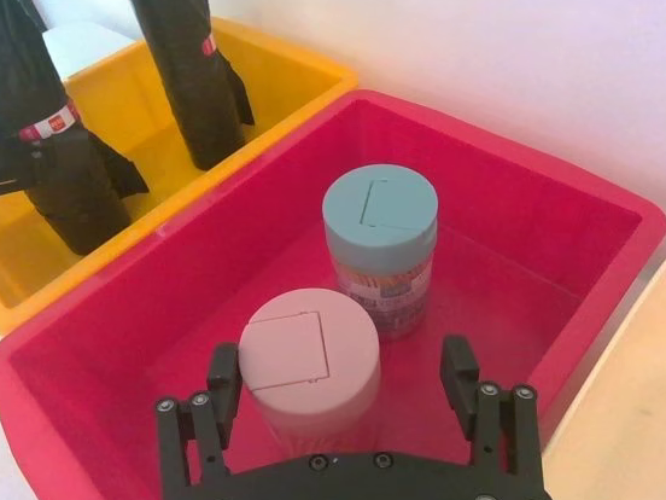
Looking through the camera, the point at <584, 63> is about 216 millimetres away.
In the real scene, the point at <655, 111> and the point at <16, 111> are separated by 292 millimetres, point to point.
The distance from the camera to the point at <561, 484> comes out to 191 millimetres.
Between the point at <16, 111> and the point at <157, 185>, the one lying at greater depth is the point at <157, 185>.
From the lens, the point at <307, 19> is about 311 millimetres away.
